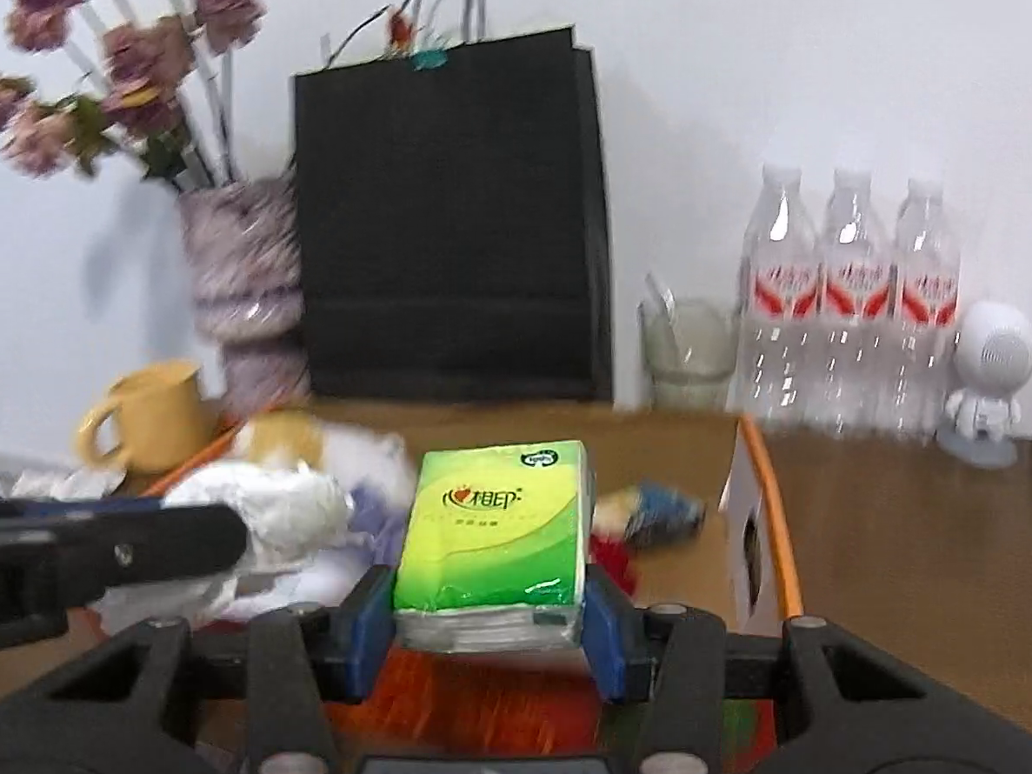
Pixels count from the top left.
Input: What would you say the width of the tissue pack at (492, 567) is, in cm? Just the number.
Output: 4.2
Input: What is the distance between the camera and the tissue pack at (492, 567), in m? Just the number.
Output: 0.140
